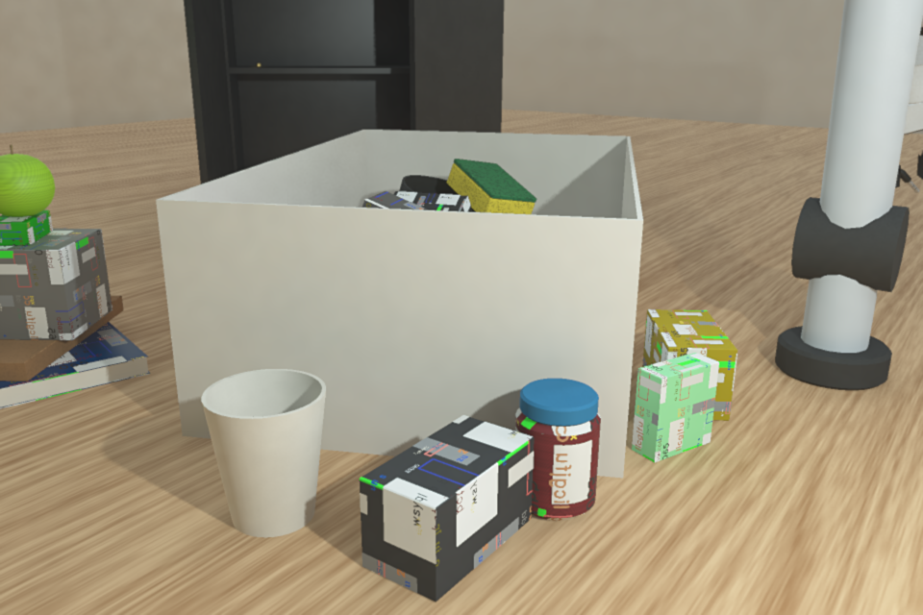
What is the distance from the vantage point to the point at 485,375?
67.3 centimetres

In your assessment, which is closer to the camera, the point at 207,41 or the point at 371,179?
the point at 371,179

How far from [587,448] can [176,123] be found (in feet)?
11.202

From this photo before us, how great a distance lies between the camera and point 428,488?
1.724ft

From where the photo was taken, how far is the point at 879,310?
111.3cm

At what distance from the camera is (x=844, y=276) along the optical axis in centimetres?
84.0

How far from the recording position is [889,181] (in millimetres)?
804

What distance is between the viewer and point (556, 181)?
3.958 ft

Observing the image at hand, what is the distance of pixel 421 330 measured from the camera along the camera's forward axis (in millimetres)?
670

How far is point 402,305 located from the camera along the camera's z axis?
66.7 centimetres

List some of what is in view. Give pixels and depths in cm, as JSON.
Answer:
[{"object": "box", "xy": [674, 405], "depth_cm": 69.7}, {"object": "sponge", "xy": [489, 187], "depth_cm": 100.6}]

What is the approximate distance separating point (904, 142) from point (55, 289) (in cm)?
311.6

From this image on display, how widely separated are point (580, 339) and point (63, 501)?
0.429 meters

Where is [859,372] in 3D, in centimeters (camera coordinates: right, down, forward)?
(41.5, 6.8, 84.4)

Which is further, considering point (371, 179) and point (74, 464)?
point (371, 179)

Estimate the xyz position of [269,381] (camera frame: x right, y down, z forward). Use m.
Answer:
(-0.150, 0.058, 0.632)

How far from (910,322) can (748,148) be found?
6.336 feet

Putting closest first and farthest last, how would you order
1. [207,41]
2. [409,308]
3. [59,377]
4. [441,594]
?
1. [441,594]
2. [409,308]
3. [59,377]
4. [207,41]
